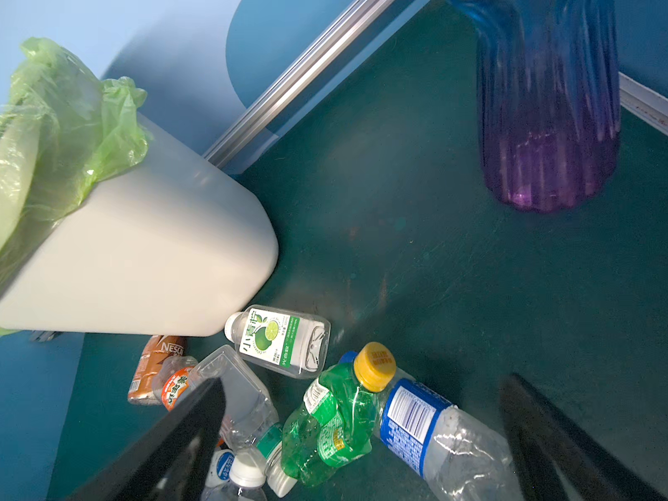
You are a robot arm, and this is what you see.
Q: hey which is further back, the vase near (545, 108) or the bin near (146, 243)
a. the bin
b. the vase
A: a
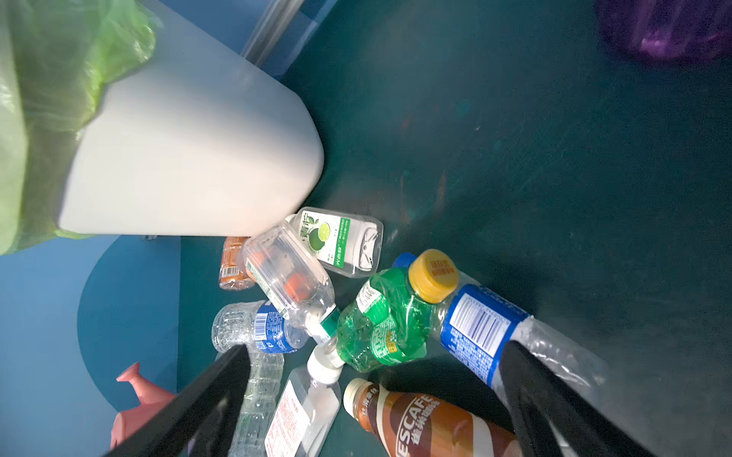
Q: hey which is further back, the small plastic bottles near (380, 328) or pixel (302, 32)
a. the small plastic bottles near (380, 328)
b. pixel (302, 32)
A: b
